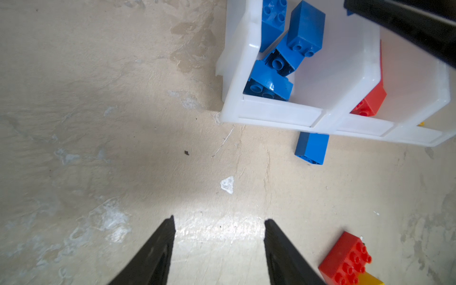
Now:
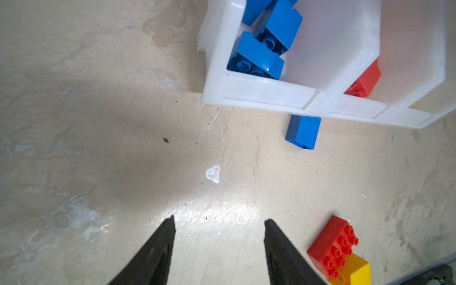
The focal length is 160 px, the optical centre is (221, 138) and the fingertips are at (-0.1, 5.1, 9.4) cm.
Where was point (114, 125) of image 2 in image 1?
[144, 139]
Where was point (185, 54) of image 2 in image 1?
[205, 78]
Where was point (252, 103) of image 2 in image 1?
[264, 121]
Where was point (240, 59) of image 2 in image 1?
[253, 83]
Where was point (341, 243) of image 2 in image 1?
[353, 260]
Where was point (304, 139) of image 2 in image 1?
[313, 155]
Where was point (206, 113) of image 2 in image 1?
[222, 129]
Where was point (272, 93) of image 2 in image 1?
[282, 113]
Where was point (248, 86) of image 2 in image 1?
[260, 107]
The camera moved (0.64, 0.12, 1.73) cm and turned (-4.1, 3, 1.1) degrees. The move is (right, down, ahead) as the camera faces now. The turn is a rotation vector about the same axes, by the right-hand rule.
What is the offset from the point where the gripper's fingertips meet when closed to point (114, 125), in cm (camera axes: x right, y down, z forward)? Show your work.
In image 1: (144, 139)
Lens distortion: small
With the camera's turn undone = (144, 139) rotated by (4.1, -3, -1.1) degrees = (133, 129)
Parallax in x = 133 - 114 = 19 px
Pixels from centre = 133 - 221 = -88 px
Depth = (focal length * move right - pixels from centre * move ahead) / parallax = (160 * 0.64 - (-88) * 1.73) / 19 = (102.4 - (-152.24)) / 19 = 254.64 / 19 = 13.4 cm
Right of the camera = (x - centre x) * depth / focal length = (114 - 221) * 13.4 / 160 = -9.0 cm
Down from the camera = (y - centre y) * depth / focal length = (125 - 138) * 13.4 / 160 = -1.1 cm
Offset = (right, down, depth) - fingertips = (-9.0, -1.1, 13.4) - (-0.1, 5.1, 9.4) = (-8.9, -6.2, 4.0) cm
Between the fingers? no
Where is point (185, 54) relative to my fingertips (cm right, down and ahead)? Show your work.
In image 1: (205, 78)
Lens distortion: small
With the camera's turn undone = (205, 78) rotated by (4.1, -3, -1.1) degrees = (195, 64)
Parallax in x = 195 - 185 = 10 px
Pixels from centre = 195 - 221 = -26 px
Depth = (focal length * move right - pixels from centre * move ahead) / parallax = (160 * 0.64 - (-26) * 1.73) / 10 = (102.4 - (-44.98)) / 10 = 147.38 / 10 = 14.7 cm
Right of the camera ~ -3.3 cm
Down from the camera ~ -7.2 cm
Offset = (right, down, depth) - fingertips = (-3.3, -7.2, 14.7) - (-0.1, 5.1, 9.4) = (-3.2, -12.3, 5.3) cm
Between the fingers? no
